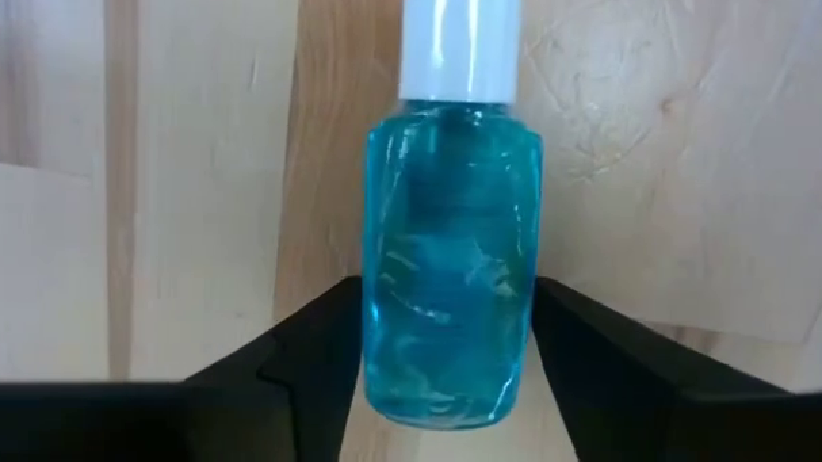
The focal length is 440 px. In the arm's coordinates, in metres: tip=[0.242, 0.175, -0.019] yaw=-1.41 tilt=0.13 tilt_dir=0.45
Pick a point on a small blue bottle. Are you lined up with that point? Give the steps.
Small blue bottle: at (447, 245)
Where the gripper would land: (449, 294)
Offset right in the picture ~ -0.003 m
Offset up in the picture ~ 0.021 m
Picture right, in the arm's axes = (cos(yaw), sin(yaw)) = (cos(-1.41), sin(-1.41)) = (0.160, -0.987)
Picture up, in the arm's axes = (-sin(yaw), cos(yaw)) = (0.987, 0.160)
Move = offset right * picture right + offset up * picture up = -0.003 * (0.160, -0.987) + 0.021 * (0.987, 0.160) = (0.020, 0.006) m
New position = tip + move = (0.242, 0.175) + (0.020, 0.006) = (0.262, 0.181) m
Length of the move = sqrt(0.020**2 + 0.006**2) = 0.021 m
Lined up (within 0.02 m)? 0.021 >= 0.02, so no
